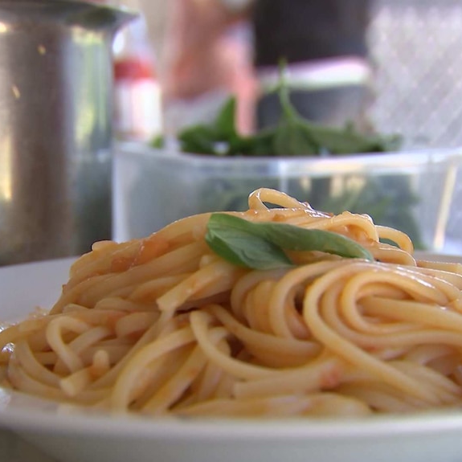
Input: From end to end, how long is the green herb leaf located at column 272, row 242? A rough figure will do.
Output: 5 cm.
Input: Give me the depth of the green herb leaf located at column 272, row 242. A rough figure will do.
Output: 30 cm.
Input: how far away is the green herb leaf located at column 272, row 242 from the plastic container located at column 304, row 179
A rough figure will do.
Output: 23 cm.
